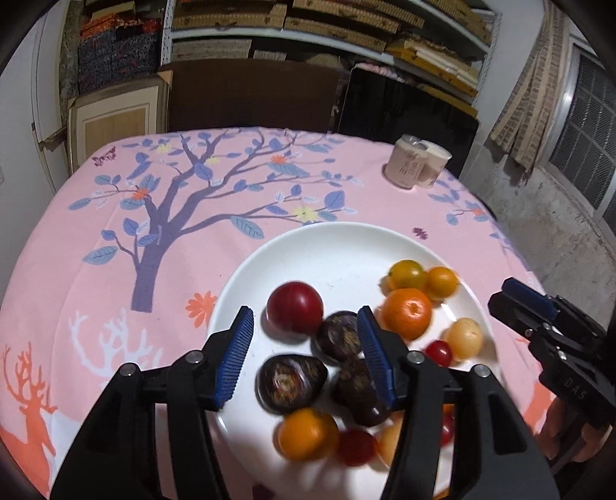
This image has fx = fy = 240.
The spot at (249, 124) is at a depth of 40.5 inches.
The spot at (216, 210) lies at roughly 10.3 inches from the camera.
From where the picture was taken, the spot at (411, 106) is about 40.1 inches away.
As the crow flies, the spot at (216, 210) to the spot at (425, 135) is 54.5 inches.
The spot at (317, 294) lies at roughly 6.4 inches from the camera.
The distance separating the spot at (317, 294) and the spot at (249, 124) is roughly 44.5 inches.
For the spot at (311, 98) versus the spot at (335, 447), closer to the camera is the spot at (335, 447).
